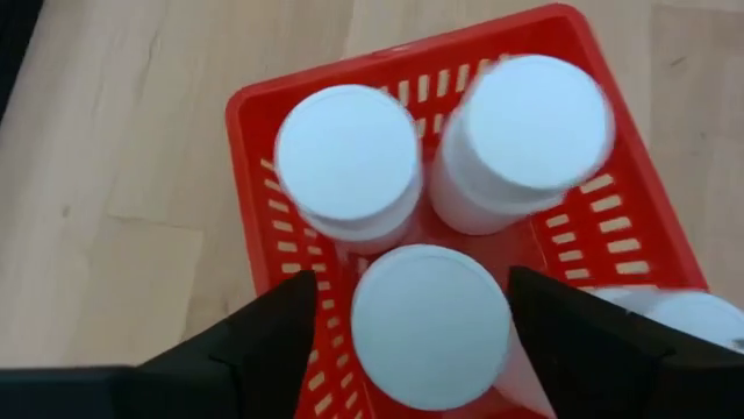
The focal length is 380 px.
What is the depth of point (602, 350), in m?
0.067
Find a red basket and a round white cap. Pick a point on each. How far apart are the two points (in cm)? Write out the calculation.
Red basket: pixel (606, 240), depth ≈ 11.6 cm
Round white cap: pixel (430, 310), depth ≈ 8.0 cm
Gap in the image plane ≈ 6.1 cm
Depth gap = 11.6 - 8.0 = 3.6 cm
Total distance = √(gap in the image plane² + depth gap²) = √(6.1² + 3.6²) = 7.1 cm
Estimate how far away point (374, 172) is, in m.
0.086
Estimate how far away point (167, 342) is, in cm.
15.3
